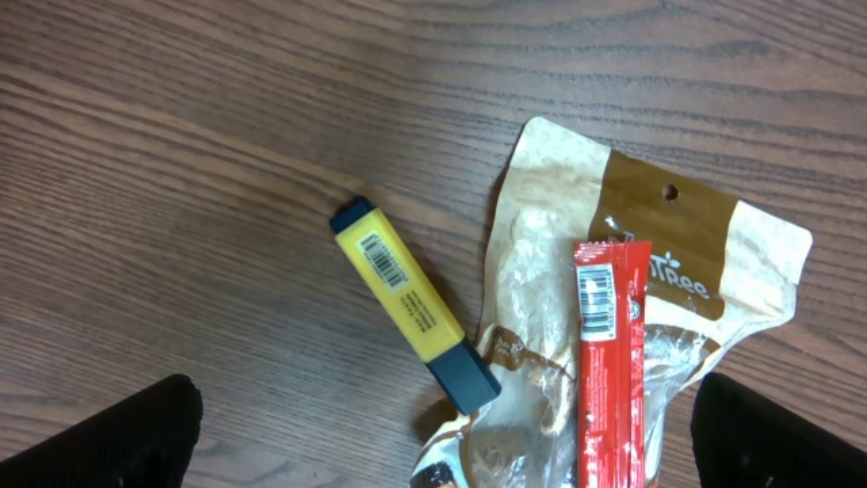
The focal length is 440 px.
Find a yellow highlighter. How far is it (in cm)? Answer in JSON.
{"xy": [371, 244], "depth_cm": 20.4}
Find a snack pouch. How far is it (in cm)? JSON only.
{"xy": [583, 194], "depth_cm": 20.2}
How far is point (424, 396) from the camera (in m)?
0.238
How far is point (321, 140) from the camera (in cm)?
21.0
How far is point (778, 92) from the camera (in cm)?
21.0
